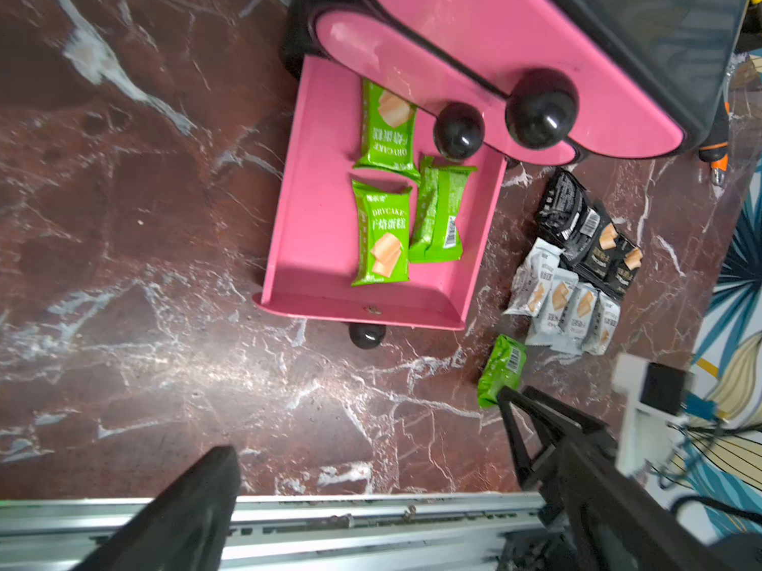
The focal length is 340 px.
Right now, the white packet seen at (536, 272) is three hundred one millimetres from the gripper tips.
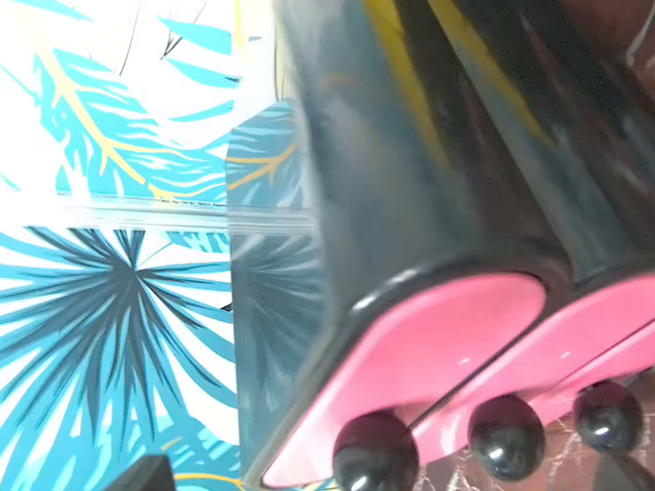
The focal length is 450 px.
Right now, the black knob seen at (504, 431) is ninety-three millimetres from the gripper tips.
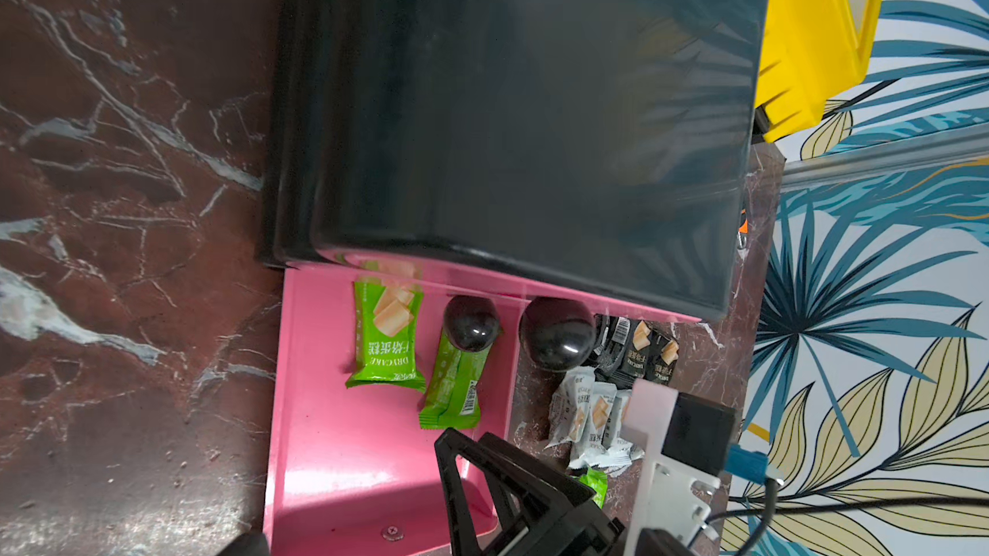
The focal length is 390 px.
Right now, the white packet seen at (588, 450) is three hundred forty-one millimetres from the gripper tips.
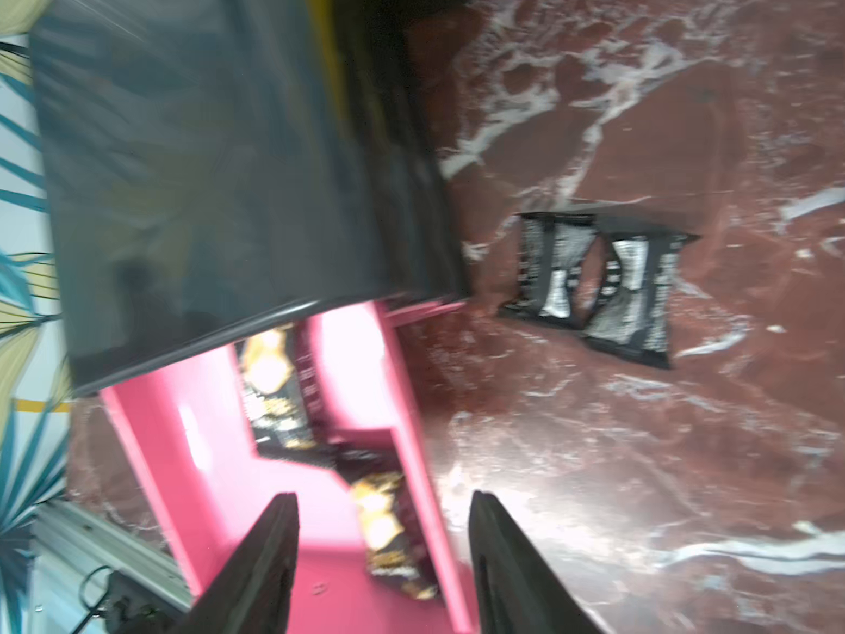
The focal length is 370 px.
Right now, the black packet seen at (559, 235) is one hundred ninety-six millimetres from the gripper tips.
